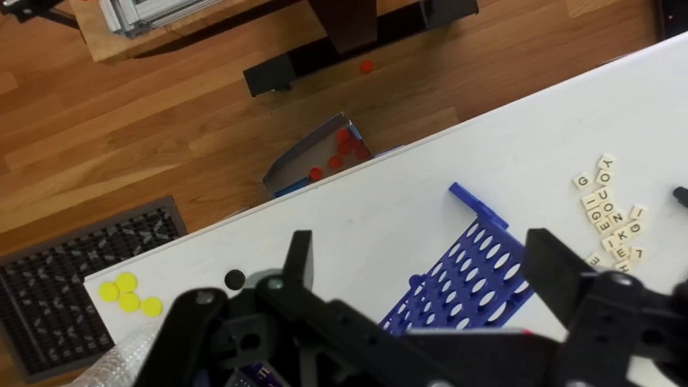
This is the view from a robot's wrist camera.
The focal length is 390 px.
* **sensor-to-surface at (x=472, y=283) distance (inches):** 16.1
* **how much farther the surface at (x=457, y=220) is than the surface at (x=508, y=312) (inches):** 9.3
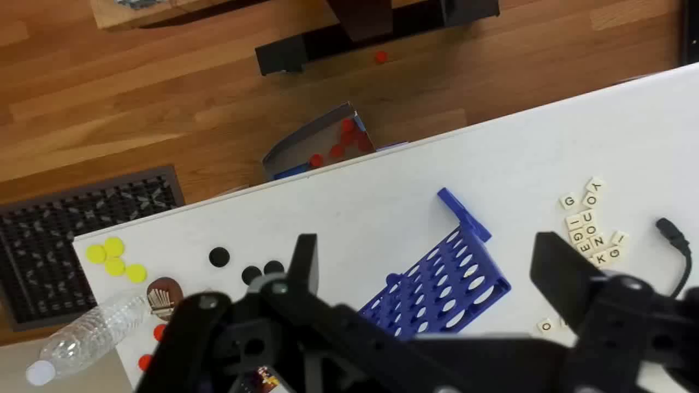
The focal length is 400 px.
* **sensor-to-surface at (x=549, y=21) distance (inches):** 42.8
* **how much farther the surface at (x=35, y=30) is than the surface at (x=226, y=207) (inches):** 25.3
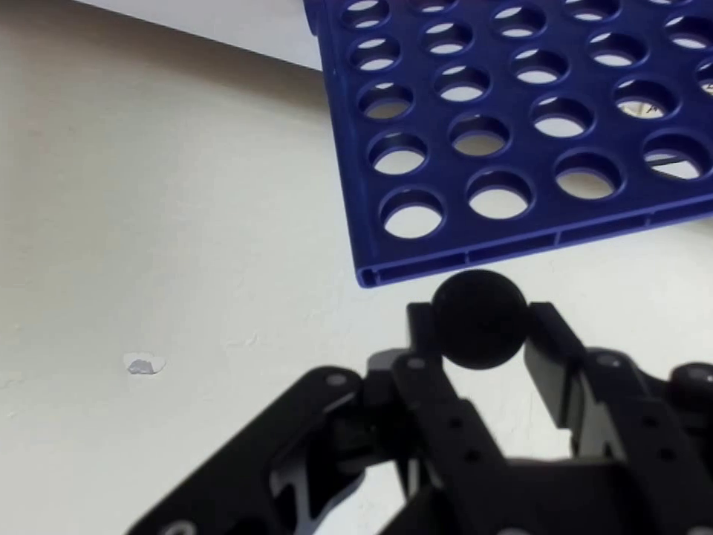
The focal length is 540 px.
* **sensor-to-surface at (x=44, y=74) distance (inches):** 14.8
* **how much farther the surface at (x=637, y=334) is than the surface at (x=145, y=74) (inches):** 5.8
